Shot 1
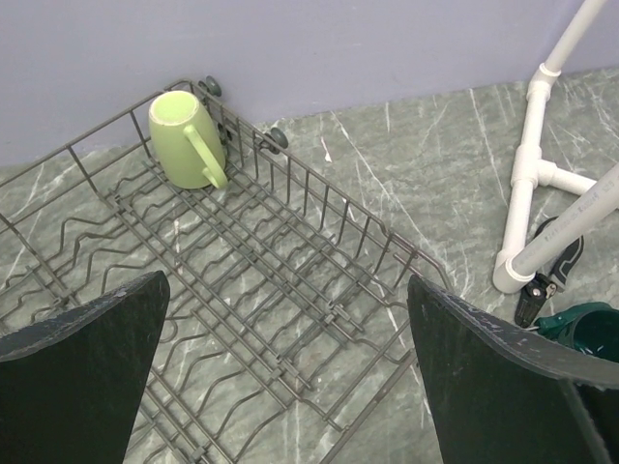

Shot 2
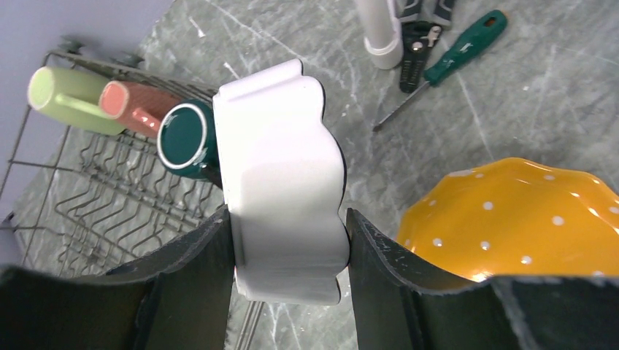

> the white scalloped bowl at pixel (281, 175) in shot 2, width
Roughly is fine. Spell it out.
fifty millimetres
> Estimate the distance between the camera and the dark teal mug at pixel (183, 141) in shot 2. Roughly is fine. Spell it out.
three hundred twenty millimetres
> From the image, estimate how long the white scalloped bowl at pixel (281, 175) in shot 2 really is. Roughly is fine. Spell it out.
one hundred nine millimetres
